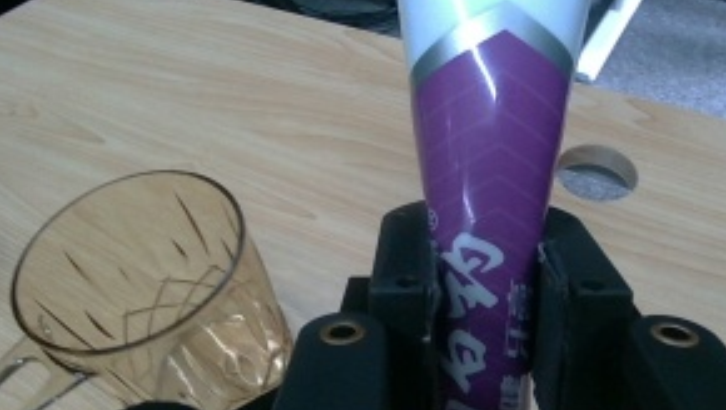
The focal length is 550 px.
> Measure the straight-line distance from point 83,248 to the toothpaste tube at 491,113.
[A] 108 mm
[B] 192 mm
B
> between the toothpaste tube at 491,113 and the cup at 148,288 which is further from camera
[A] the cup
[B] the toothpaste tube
A
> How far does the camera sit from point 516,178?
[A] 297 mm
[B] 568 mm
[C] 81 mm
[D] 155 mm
C
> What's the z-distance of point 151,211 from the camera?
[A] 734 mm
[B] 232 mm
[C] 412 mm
B
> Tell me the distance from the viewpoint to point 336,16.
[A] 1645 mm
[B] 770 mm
A
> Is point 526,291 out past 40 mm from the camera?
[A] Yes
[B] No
A
